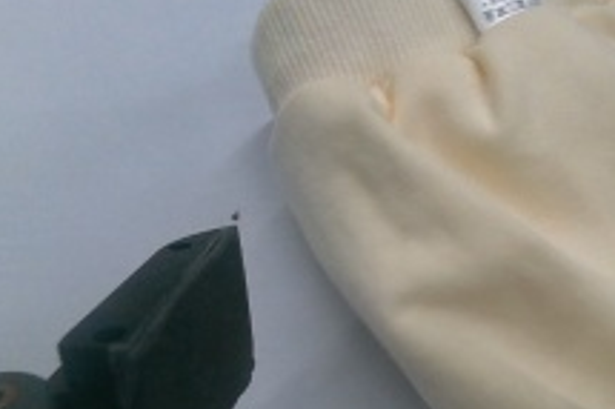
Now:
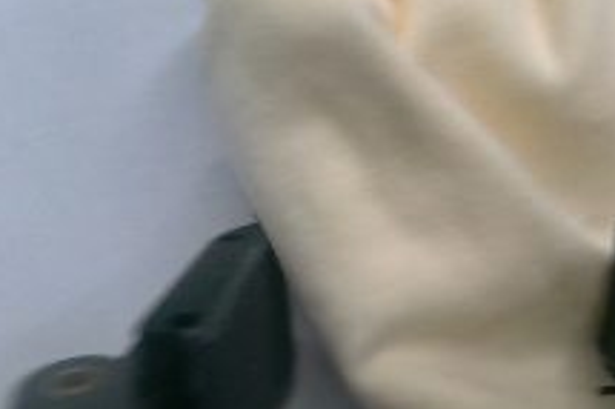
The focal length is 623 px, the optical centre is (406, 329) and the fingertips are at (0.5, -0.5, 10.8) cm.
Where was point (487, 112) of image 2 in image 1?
[457, 157]
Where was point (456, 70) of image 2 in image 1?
[429, 133]
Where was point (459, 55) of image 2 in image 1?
[429, 124]
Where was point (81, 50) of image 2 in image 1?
[186, 137]
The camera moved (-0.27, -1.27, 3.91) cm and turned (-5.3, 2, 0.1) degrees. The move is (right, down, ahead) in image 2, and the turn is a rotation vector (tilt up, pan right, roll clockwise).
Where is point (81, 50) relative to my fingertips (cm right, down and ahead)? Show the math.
Match in image 1: (186, 137)
Lens distortion: small
Without the rotation = (186, 137) rotated by (5.3, -2, -0.1) degrees = (153, 69)
Shift in x = 153 - 81 = 72 px
Pixels from centre = 153 - 406 = -253 px
Depth = (focal length * move right - pixels from centre * move ahead) / shift = (623 * (-0.27) - (-253) * 3.91) / 72 = (-168.21 - (-989.23)) / 72 = 821.02 / 72 = 11.4 cm
Right of the camera = (x - centre x) * depth / focal length = (81 - 406) * 11.4 / 623 = -5.9 cm
Down from the camera = (y - centre y) * depth / focal length = (50 - 329) * 11.4 / 623 = -5.1 cm
Offset = (right, down, depth) - fingertips = (-5.9, -5.1, 11.4) - (0.5, -0.5, 10.8) = (-6.4, -4.6, 0.6) cm
Between the fingers? no
